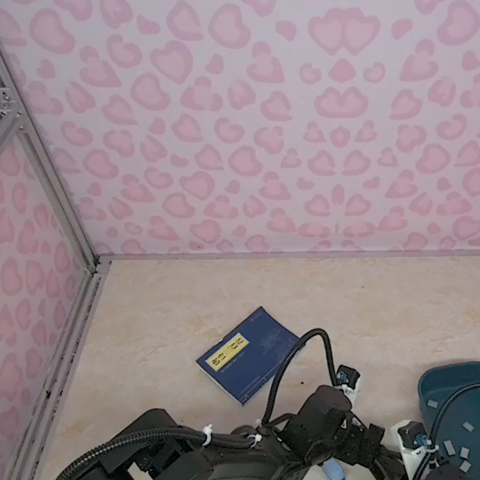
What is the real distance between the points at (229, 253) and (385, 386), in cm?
51.1
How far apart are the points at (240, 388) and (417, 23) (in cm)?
72.4
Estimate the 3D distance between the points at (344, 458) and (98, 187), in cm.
77.1
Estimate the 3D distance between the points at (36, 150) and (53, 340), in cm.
39.7
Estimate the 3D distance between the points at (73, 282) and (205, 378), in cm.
45.5
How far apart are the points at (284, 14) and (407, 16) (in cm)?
20.6
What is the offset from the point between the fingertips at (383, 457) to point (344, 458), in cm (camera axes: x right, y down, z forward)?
-6.7, -0.7, -2.7
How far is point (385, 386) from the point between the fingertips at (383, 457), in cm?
18.7
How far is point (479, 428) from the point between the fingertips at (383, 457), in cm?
21.3
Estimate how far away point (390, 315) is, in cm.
112.5
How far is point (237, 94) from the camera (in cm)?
97.0
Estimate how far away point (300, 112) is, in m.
1.00
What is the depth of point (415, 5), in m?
0.86
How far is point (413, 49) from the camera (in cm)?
91.3
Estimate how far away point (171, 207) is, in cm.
116.7
